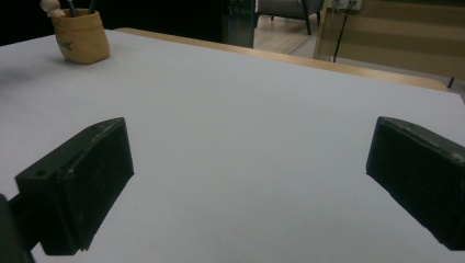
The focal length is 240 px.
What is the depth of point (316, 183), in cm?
19.8
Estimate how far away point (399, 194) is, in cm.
7.9
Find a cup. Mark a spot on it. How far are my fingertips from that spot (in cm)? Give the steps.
Where the fingertips would meet: pixel (251, 145), depth: about 11.2 cm
Cup: pixel (79, 36), depth: about 38.9 cm
Forward = object depth - fingertip depth = 38.9 - 11.2 = 27.7 cm
Right of the fingertips: about -26.0 cm
Down from the fingertips: about -16.3 cm
Straight-line distance = sqrt(forward^2 + right^2 + down^2) = sqrt(27.7^2 + (-26.0)^2 + (-16.3)^2) = 41.3 cm
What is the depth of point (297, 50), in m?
2.655
